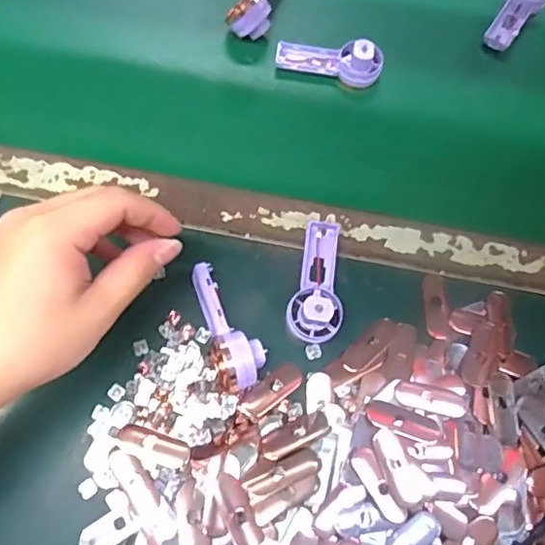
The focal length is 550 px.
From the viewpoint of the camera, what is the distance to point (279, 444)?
1.239ft

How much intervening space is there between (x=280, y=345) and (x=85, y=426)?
0.149m

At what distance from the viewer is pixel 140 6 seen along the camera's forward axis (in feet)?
1.706

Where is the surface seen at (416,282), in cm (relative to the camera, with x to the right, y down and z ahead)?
(11.1, 0.8, 43.0)

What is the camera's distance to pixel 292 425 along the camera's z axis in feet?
1.258

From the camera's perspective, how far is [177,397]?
38.4cm

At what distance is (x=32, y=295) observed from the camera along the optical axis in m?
0.269

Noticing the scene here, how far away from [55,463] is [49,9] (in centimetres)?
41.2

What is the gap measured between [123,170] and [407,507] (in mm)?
327

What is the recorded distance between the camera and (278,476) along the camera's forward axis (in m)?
0.369

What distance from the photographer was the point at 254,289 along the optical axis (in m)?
0.420

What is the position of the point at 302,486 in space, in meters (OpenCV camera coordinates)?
(0.020, 0.143, 0.368)

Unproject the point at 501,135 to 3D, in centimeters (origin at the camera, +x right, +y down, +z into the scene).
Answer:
(19.9, -11.9, 48.6)

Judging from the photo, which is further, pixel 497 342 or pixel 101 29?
pixel 101 29

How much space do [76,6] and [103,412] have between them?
384 mm

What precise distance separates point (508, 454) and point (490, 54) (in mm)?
354

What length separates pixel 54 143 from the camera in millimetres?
508

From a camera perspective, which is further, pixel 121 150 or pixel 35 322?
pixel 121 150

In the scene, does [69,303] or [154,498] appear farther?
[154,498]

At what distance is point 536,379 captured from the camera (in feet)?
1.325

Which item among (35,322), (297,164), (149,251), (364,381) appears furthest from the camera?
(297,164)

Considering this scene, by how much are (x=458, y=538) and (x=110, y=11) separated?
1.737 ft

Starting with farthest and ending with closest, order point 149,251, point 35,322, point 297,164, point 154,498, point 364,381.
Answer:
point 297,164
point 364,381
point 154,498
point 149,251
point 35,322
